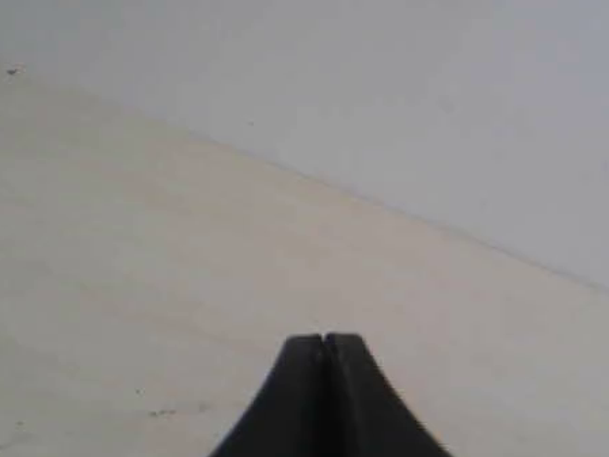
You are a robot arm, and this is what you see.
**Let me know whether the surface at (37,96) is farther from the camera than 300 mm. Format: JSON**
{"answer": true}

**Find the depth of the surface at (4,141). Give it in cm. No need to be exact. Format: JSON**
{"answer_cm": 54}

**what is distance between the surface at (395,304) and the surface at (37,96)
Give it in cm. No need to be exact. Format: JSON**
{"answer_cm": 38}

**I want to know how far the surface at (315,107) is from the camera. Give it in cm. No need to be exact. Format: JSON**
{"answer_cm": 65}

